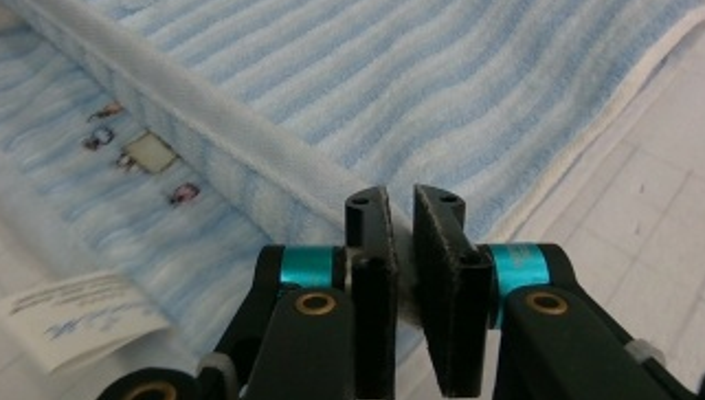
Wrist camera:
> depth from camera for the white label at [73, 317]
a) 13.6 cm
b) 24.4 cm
a
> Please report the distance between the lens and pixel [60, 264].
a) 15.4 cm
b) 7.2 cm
a
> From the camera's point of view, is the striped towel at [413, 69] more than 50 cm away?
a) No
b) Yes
a
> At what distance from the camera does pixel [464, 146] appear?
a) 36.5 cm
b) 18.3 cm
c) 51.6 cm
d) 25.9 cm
b
